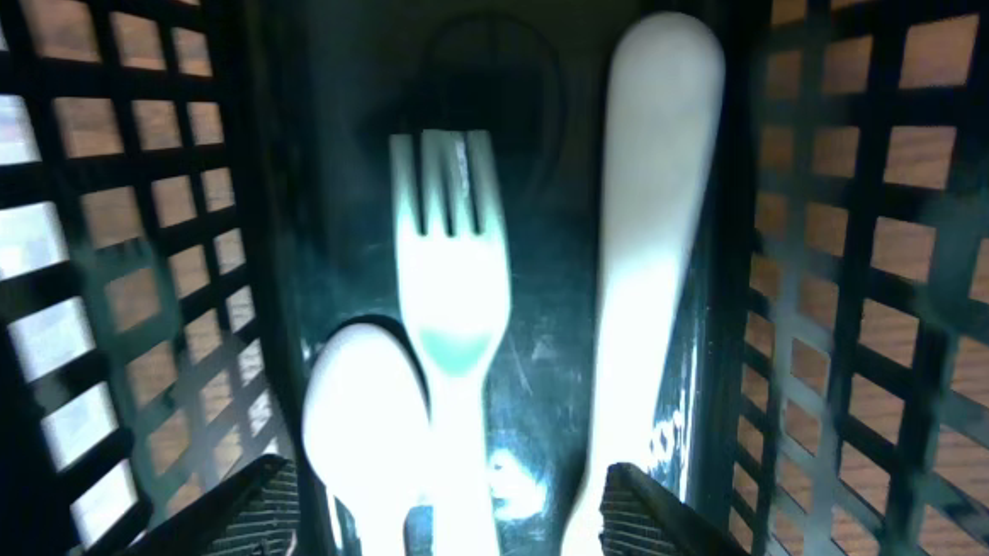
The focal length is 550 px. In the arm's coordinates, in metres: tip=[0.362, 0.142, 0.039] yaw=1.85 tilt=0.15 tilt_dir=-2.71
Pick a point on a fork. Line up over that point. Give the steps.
Fork: pixel (452, 252)
Where the gripper would land: (449, 400)
Error right in the picture: about 0.000 m
Error up in the picture: about 0.036 m
Picture right, in the arm's axes = (cos(yaw), sin(yaw)) = (cos(1.85), sin(1.85)) = (-0.276, 0.961)
Picture up, in the arm's axes = (-sin(yaw), cos(yaw)) = (-0.961, -0.276)
Move = error right * picture right + error up * picture up = 0.000 * (-0.276, 0.961) + 0.036 * (-0.961, -0.276) = (-0.035, -0.010) m
Goal = tip + move = (0.362, 0.142) + (-0.035, -0.010) = (0.327, 0.132) m
Length of the move = sqrt((-0.035)^2 + (-0.010)^2) = 0.036 m
Already lined up (within 0.02 m)? 0.036 >= 0.02, so no
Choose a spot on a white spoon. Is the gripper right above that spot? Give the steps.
White spoon: pixel (366, 415)
Where the gripper would land: (449, 400)
Error right in the picture: about -0.020 m
Error up in the picture: about -0.002 m
Picture right, in the arm's axes = (cos(yaw), sin(yaw)) = (cos(1.85), sin(1.85)) = (-0.276, 0.961)
Picture up, in the arm's axes = (-sin(yaw), cos(yaw)) = (-0.961, -0.276)
Move = error right * picture right + error up * picture up = -0.020 * (-0.276, 0.961) + (-0.002) * (-0.961, -0.276) = (0.007, -0.019) m
Goal = tip + move = (0.362, 0.142) + (0.007, -0.019) = (0.369, 0.123) m
Length of the move = sqrt(0.007^2 + (-0.019)^2) = 0.02025 m
Lined up (within 0.02 m)? 0.02025 >= 0.02, so no
